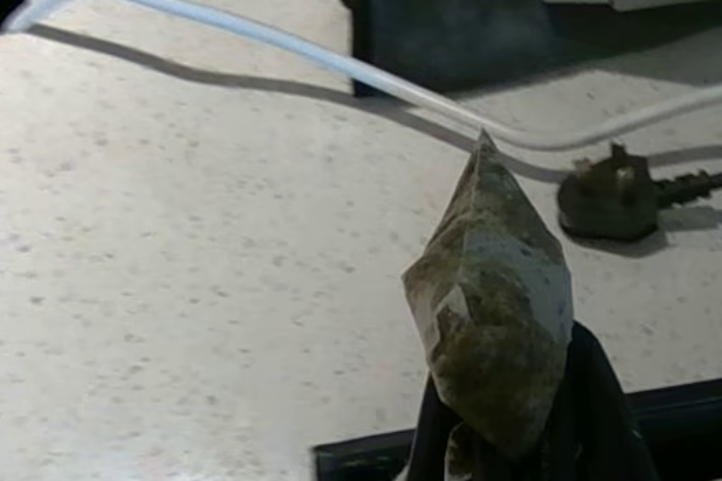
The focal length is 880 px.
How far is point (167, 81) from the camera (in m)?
0.372
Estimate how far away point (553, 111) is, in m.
0.380
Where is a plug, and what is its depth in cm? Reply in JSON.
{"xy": [609, 191], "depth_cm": 34.1}
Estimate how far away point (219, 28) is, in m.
0.385
